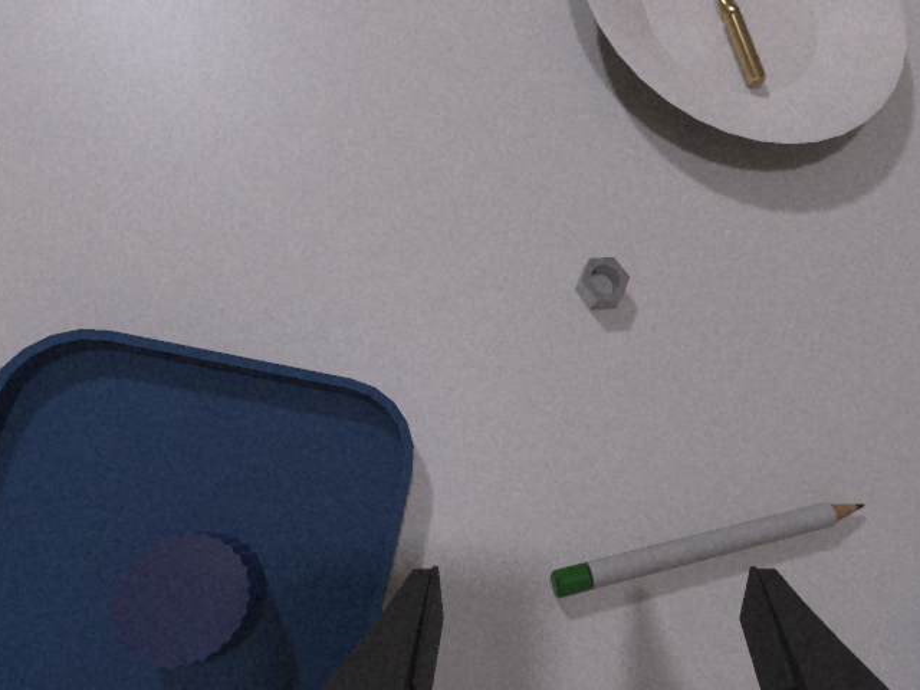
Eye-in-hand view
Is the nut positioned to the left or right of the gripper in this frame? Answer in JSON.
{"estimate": "right"}

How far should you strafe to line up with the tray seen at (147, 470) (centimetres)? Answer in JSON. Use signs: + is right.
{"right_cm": -12.4}

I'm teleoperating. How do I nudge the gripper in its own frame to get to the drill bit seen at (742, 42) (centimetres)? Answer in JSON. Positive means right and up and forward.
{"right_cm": 7.1, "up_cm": 8.5, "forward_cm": 20.7}

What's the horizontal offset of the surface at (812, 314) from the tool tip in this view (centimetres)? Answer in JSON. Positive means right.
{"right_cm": 9.5}

